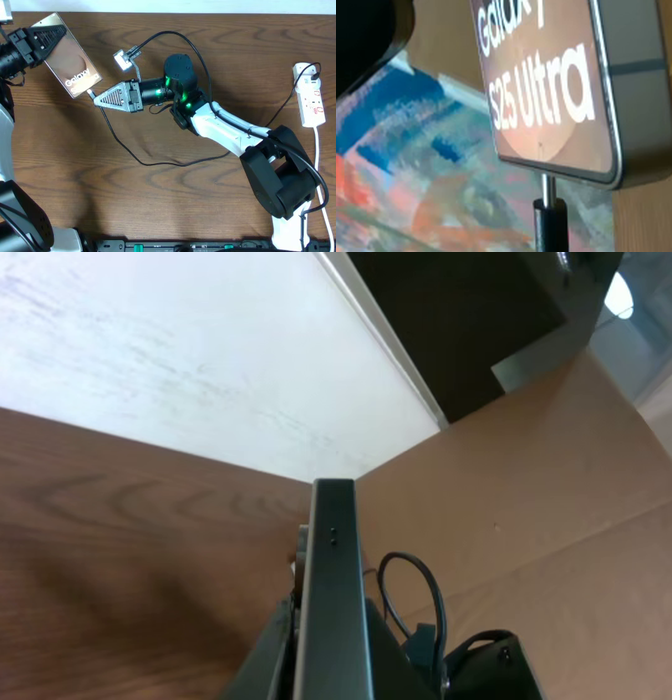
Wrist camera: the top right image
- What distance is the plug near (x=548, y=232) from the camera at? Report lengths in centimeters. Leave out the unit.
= 9.0
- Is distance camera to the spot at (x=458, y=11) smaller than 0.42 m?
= no
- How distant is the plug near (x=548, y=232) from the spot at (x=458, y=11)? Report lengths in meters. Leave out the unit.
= 0.670
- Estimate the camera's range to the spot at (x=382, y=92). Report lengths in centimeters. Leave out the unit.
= 85.6
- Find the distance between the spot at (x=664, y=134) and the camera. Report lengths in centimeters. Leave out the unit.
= 5.0
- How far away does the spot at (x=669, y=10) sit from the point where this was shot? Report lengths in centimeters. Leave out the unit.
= 66.1
